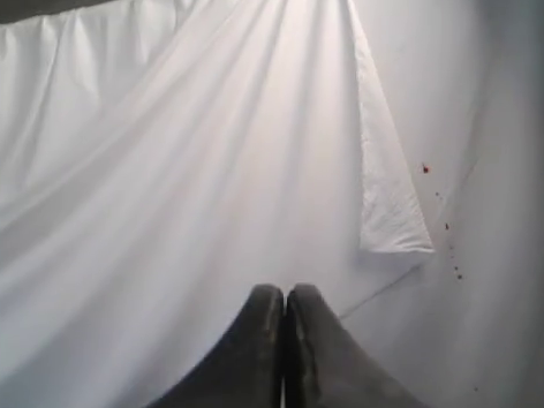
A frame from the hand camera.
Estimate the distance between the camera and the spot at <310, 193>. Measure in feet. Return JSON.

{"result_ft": 4.1}

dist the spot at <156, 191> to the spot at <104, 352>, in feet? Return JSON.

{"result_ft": 1.3}

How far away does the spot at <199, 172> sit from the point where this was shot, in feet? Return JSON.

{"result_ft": 4.2}

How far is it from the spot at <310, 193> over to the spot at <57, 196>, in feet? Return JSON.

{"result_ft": 1.9}

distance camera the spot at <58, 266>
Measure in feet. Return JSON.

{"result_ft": 4.4}

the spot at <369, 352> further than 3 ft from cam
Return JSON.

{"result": true}

